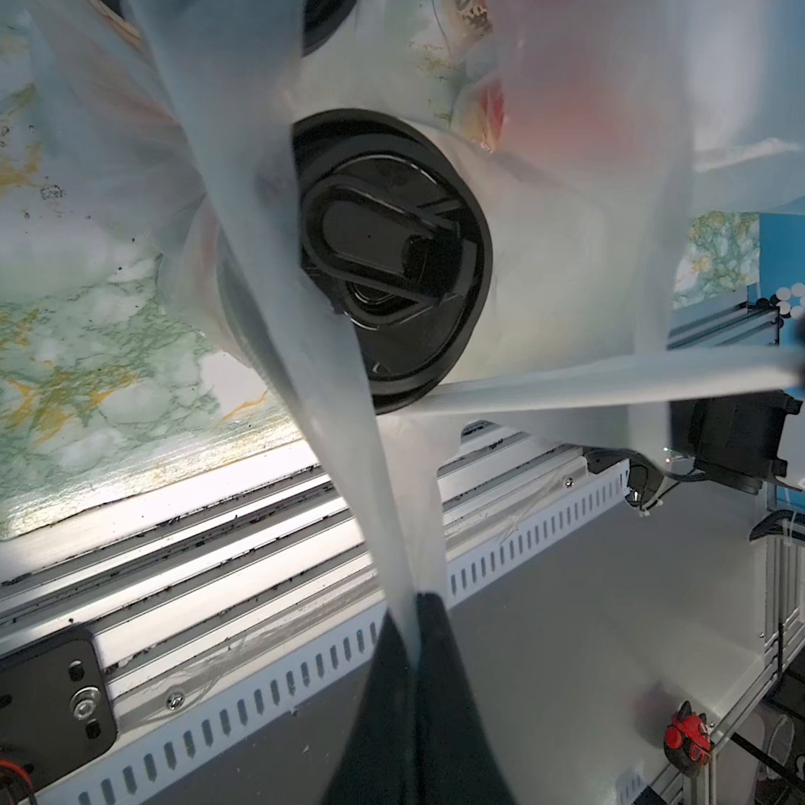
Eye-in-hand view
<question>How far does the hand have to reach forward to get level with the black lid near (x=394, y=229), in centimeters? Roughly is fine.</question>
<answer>Counting only the direction the gripper points, the black lid near (x=394, y=229) is ahead of the jaw tips by 8 centimeters.</answer>
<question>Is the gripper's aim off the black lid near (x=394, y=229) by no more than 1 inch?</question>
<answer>No</answer>
